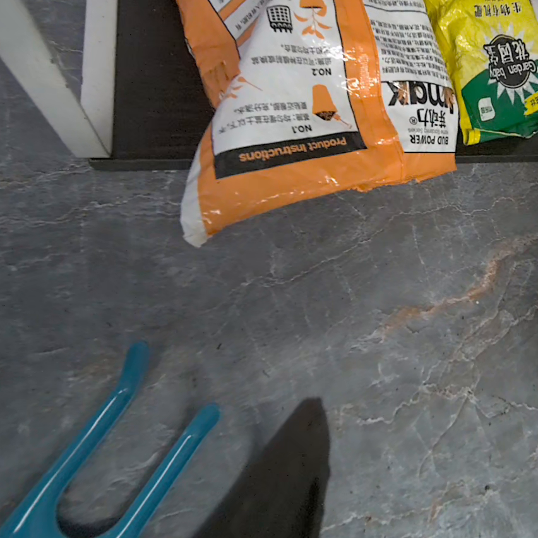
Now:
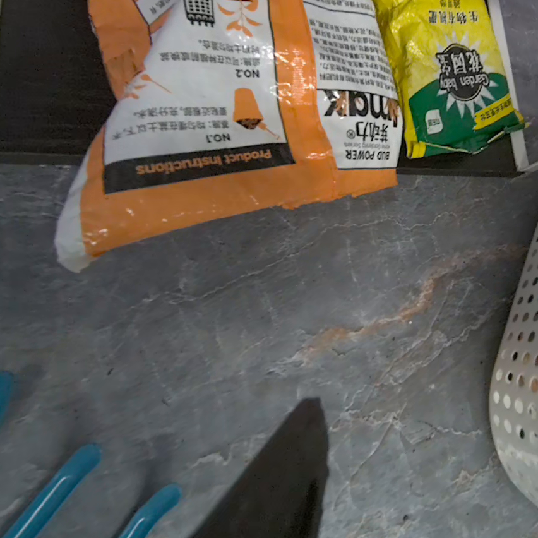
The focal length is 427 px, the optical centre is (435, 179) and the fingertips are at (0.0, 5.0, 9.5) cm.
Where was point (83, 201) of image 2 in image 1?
[200, 186]
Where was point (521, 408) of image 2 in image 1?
out of view
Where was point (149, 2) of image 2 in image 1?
[235, 20]
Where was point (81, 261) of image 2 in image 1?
[201, 237]
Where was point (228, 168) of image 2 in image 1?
[312, 154]
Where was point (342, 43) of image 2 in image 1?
[400, 39]
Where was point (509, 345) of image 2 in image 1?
out of view
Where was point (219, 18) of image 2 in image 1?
[296, 25]
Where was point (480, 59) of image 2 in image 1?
[526, 47]
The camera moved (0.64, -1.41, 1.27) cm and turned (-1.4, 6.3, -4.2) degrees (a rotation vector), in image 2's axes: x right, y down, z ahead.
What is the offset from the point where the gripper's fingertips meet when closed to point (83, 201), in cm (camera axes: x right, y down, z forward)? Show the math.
Match in image 1: (200, 186)
Lens distortion: small
With the camera's turn undone = (200, 186) rotated by (1.4, -6.3, 4.2) degrees = (135, 155)
Parallax in x = 135 - 83 = 52 px
Pixels from centre = 135 - 435 = -300 px
Depth = (focal length × move right - pixels from centre × move ahead) / parallax = (427 × 0.64 - (-300) × 1.27) / 52 = (273.28 - (-381)) / 52 = 654.28 / 52 = 12.6 cm
Right of the camera = (x - centre x) × depth / focal length = (83 - 435) × 12.6 / 427 = -10.4 cm
Down from the camera = (y - centre y) × depth / focal length = (201 - 179) × 12.6 / 427 = 0.6 cm
Offset = (right, down, depth) - fingertips = (-10.4, 0.6, 12.6) - (0.0, 5.0, 9.5) = (-10.4, -4.4, 3.1) cm
Would the fingertips close on that exact spot? no
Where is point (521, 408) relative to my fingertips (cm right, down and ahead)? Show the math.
Match in image 1: out of view, so can't triangulate
Estimated depth ≈ 22.2 cm
Right of the camera ≈ 4.5 cm
Down from the camera ≈ 11.2 cm
Offset = (right, down, depth) - fingertips = (4.5, 11.2, 22.2) - (0.0, 5.0, 9.5) = (4.5, 6.2, 12.7) cm
Would the fingertips close on that exact spot? no
